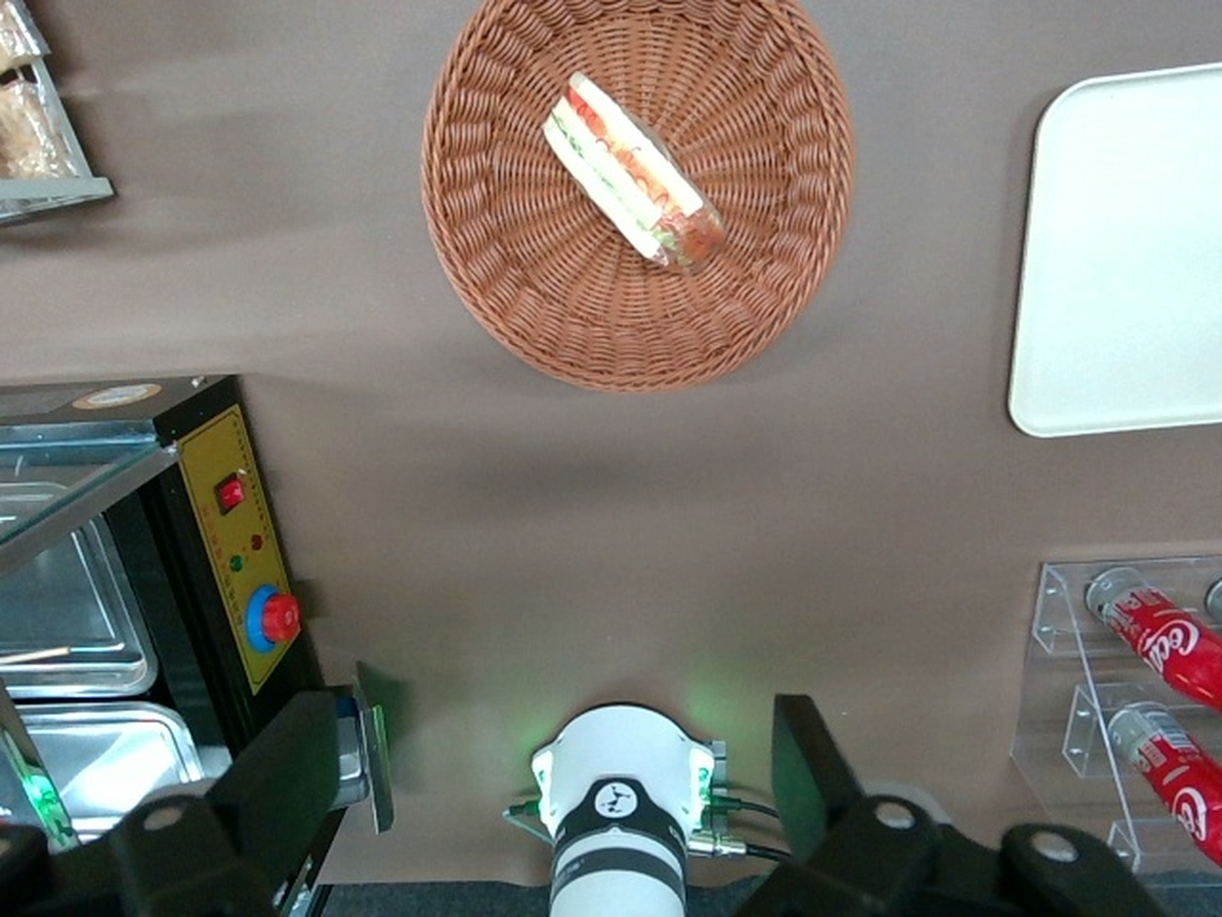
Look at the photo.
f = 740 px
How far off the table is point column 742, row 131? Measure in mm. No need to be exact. It's 17 millimetres up.
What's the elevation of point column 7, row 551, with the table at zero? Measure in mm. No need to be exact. It's 266 millimetres up.
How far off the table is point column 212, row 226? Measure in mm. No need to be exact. It's 0 millimetres up.
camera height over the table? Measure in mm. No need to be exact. The camera is at 592 millimetres.
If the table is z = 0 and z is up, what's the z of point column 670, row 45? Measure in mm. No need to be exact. It's 16 millimetres up.
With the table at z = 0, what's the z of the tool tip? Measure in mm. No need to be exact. The tips are 464 millimetres up.
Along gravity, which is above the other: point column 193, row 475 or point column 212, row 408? Point column 193, row 475 is higher.
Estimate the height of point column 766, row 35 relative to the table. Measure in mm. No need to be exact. It's 42 millimetres up.
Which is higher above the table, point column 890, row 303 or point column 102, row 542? Point column 102, row 542 is higher.
